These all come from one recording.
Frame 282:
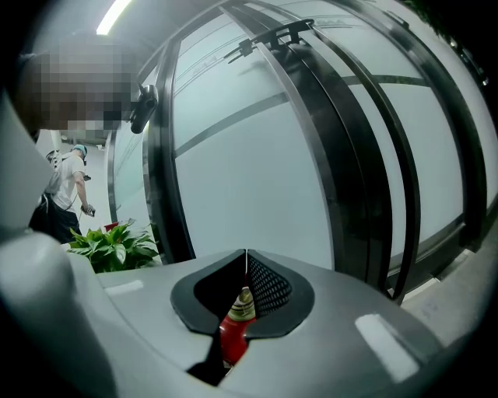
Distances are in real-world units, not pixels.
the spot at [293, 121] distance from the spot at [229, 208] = 37 cm.
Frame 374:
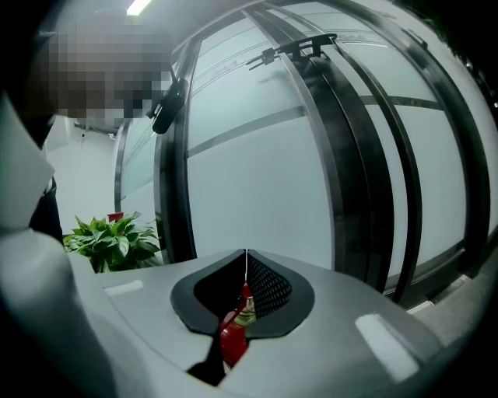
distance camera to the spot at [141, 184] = 73 cm.
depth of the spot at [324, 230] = 31 cm.
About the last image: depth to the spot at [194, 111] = 55 cm.
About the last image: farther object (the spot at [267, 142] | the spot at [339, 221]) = The spot at [267, 142].
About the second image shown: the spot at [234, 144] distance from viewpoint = 44 cm.
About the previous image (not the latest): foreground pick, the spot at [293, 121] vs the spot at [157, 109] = The spot at [293, 121].
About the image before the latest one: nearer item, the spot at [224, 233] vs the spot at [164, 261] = The spot at [224, 233].
